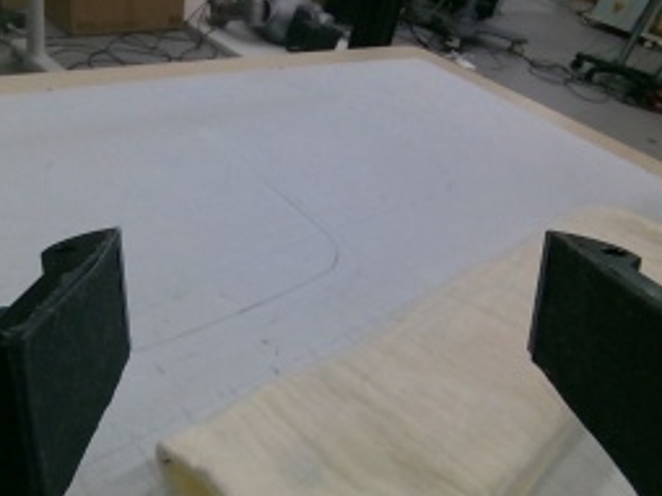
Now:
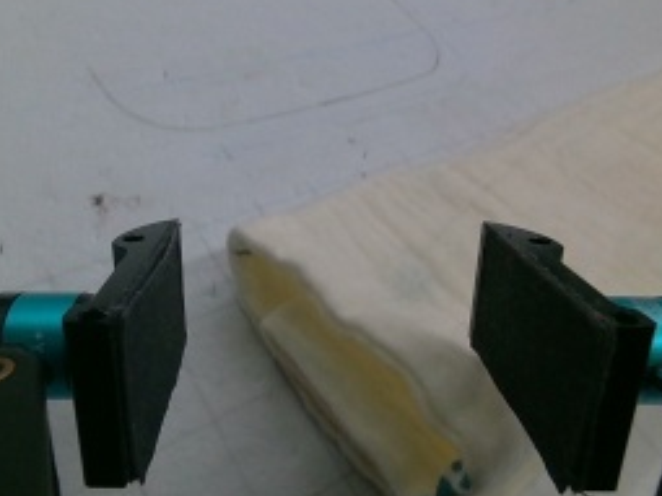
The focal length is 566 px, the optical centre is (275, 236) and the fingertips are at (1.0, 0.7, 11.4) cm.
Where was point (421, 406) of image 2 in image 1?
out of view
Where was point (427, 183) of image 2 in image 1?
[317, 378]
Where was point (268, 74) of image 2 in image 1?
[193, 291]
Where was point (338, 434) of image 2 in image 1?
out of view
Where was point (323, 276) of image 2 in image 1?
[226, 477]
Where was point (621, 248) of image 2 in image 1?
[475, 415]
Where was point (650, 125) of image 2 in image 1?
[501, 299]
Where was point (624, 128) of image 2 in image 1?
[480, 305]
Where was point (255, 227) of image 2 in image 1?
[174, 440]
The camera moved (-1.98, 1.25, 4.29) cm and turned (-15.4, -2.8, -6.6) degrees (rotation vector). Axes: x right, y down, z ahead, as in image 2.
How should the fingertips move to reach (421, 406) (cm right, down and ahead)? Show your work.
In image 1: out of view, so can't triangulate
Depth by eye ≈ 8.7 cm
Right of the camera = (x - centre x) · depth / focal length = (421 - 275) · 8.7 / 566 = 2.2 cm
Down from the camera = (y - centre y) · depth / focal length = (406 - 236) · 8.7 / 566 = 2.6 cm
From the fingertips = (right, down, depth) - fingertips = (2.2, 2.6, 8.7) - (1.0, 0.7, 11.4) = (1.2, 1.9, -2.7) cm
Would closing now pinch that exact spot? maybe
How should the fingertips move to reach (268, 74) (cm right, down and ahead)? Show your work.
In image 1: (193, 291)
Lens distortion: small
Corrected for the turn = (193, 291) rotated by (15.4, 2.8, 6.6) degrees = (223, 130)
Shift in y = 130 - 74 = 56 px
Pixels from centre = 130 - 236 = -106 px
Depth = (focal length · move down - pixels from centre · move ahead) / shift = (566 · 1.25 - (-106) · 4.29) / 56 = (707.5 - (-454.74)) / 56 = 1162.24 / 56 = 20.8 cm
Right of the camera = (x - centre x) · depth / focal length = (268 - 275) · 20.8 / 566 = -0.3 cm
Down from the camera = (y - centre y) · depth / focal length = (74 - 236) · 20.8 / 566 = -6.0 cm
From the fingertips = (right, down, depth) - fingertips = (-0.3, -6.0, 20.8) - (1.0, 0.7, 11.4) = (-1.3, -6.7, 9.4) cm
Would closing now pinch that exact spot? no
